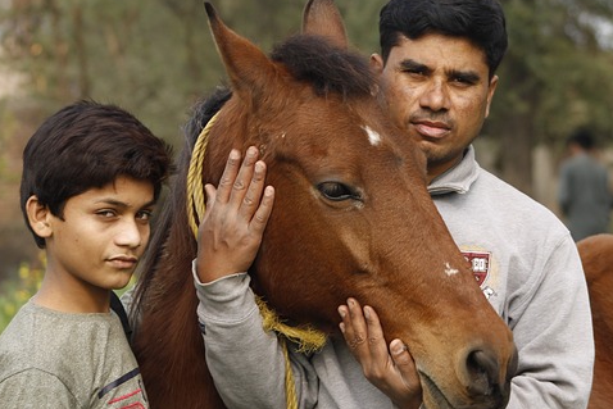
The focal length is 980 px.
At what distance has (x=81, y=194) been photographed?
2.37 meters

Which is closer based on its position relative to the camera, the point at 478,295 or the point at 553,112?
the point at 478,295

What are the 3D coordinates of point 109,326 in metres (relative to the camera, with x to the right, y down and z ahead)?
(-0.49, 0.30, 2.44)

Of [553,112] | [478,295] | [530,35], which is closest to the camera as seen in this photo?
[478,295]

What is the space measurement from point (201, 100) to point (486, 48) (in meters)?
0.81

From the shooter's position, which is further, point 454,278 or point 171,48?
point 171,48

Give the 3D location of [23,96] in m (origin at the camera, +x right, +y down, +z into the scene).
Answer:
(-6.50, -2.48, 22.39)

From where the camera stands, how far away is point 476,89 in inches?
107

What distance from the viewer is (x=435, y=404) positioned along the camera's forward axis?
214cm

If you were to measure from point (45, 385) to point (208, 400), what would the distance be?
0.48m

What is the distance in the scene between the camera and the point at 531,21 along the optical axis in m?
18.1

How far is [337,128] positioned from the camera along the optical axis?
2.29 metres

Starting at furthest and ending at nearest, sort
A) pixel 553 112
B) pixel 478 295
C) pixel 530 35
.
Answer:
1. pixel 553 112
2. pixel 530 35
3. pixel 478 295

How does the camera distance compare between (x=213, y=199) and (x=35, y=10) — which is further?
(x=35, y=10)

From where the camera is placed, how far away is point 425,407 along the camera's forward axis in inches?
85.9

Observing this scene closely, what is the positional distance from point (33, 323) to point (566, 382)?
1.28 m

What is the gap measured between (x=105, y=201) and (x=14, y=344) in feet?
1.31

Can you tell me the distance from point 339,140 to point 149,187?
20.8 inches

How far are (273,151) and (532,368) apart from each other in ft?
2.75

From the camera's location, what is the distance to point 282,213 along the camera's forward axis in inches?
91.2

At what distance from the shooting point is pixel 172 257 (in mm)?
2623

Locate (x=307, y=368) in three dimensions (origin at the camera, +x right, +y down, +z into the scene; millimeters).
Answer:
(2, 429, 2556)

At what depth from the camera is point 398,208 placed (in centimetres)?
224
